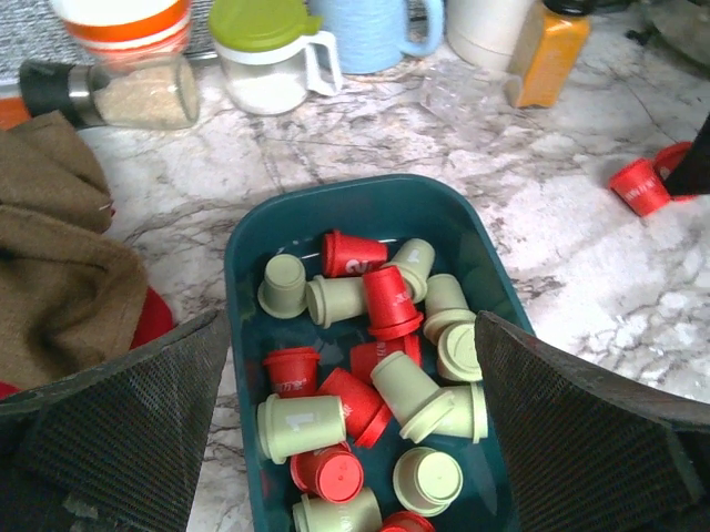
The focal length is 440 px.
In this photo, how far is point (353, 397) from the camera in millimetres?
250

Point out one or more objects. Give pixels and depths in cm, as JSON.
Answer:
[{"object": "mixed capsules", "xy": [391, 382], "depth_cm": 23.7}, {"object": "basket", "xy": [242, 277], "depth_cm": 27.5}]

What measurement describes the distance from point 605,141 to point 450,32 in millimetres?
192

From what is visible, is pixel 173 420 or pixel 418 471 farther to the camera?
pixel 418 471

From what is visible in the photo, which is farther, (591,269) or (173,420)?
(591,269)

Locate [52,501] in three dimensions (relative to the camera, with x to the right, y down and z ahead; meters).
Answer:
(-0.048, 0.037, 0.069)

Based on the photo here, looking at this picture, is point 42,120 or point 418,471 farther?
point 42,120

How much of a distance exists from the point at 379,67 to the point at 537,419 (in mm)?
408

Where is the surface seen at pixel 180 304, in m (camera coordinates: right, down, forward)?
(-0.128, 0.027, 0.318)

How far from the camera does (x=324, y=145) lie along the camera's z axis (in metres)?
0.397

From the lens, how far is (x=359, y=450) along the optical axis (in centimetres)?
26.7

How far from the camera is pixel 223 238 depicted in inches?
13.65

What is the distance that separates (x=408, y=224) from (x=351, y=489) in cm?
18.5

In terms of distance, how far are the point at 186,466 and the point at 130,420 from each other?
0.035 m

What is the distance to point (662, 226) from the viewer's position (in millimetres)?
359

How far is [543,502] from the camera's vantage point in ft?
0.309

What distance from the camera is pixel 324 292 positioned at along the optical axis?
0.924 feet

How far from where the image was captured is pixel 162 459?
0.333 ft
